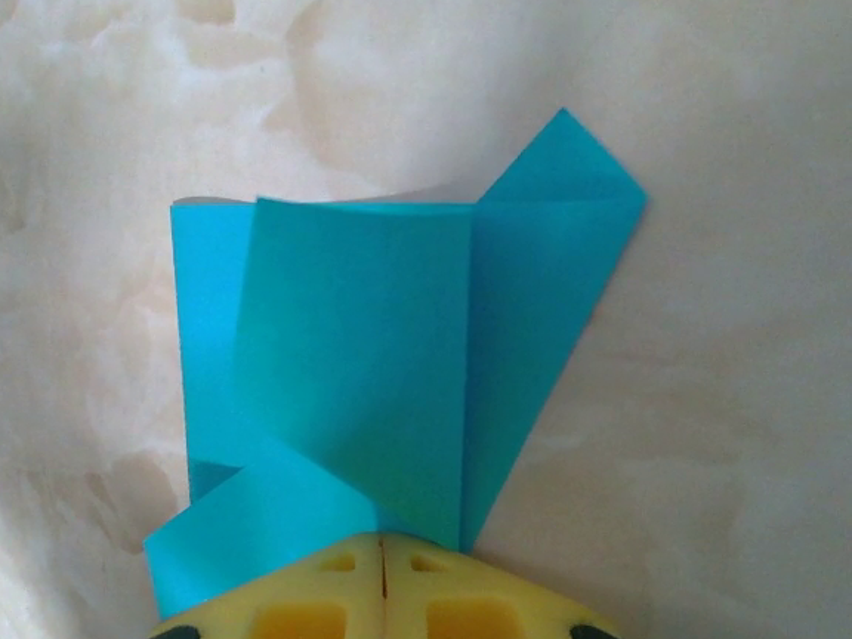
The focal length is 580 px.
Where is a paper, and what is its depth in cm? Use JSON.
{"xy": [376, 349], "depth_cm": 8.0}
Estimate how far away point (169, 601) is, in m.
0.121
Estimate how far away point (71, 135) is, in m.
0.123
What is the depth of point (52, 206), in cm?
13.3
